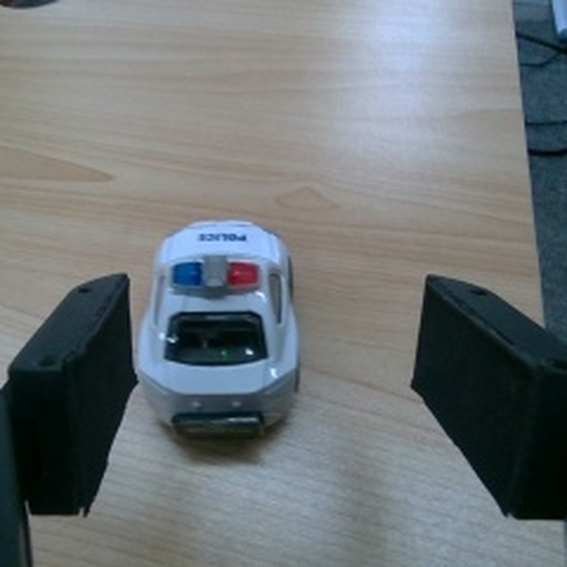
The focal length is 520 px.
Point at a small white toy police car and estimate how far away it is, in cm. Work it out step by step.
Position in the image: (218, 324)
Edges: (142, 328), (296, 328)
Size in pixels = 296 - 142 = 154 px
True size: about 3.8 cm
Depth = focal length * true size / size in pixels = 520 * 3.8 / 154 = 12.8 cm
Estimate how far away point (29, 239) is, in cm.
17.9
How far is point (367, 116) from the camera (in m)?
0.208
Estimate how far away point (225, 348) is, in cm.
12.1
